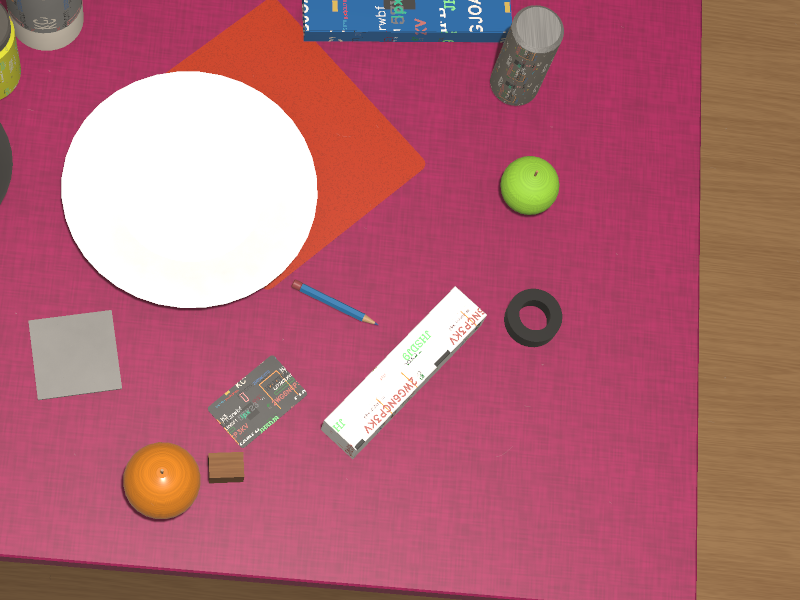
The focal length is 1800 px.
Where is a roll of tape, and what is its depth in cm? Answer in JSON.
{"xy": [541, 303], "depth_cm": 182.4}
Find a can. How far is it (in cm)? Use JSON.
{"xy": [526, 55], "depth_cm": 179.3}
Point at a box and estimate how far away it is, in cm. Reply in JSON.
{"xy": [403, 372], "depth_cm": 175.8}
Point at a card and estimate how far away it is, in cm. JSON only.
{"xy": [257, 401], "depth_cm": 176.9}
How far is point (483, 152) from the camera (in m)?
1.885
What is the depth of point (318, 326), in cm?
180.2
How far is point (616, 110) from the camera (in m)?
1.920
